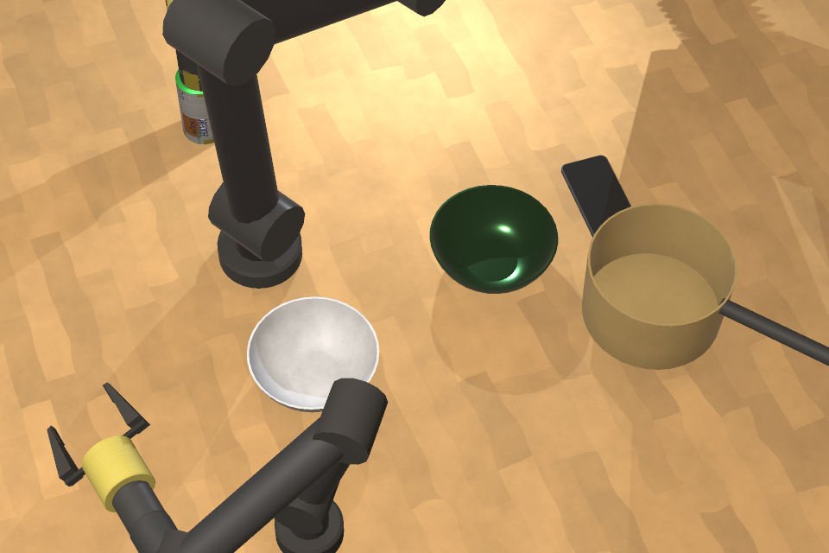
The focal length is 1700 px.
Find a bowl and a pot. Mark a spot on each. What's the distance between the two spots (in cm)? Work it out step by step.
Bowl: at (310, 351), depth: about 231.3 cm
Pot: at (667, 287), depth: about 238.1 cm
Difference in the image plane: about 50.5 cm
Depth difference = 238.1 - 231.3 = 6.8 cm
Distance = sqrt(difference in the image plane^2 + depth difference^2) = sqrt(50.5^2 + 6.8^2) = 51.0 cm
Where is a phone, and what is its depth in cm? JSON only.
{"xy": [595, 190], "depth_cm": 247.0}
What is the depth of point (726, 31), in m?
2.66
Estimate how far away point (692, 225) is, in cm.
233.5
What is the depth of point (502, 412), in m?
2.27
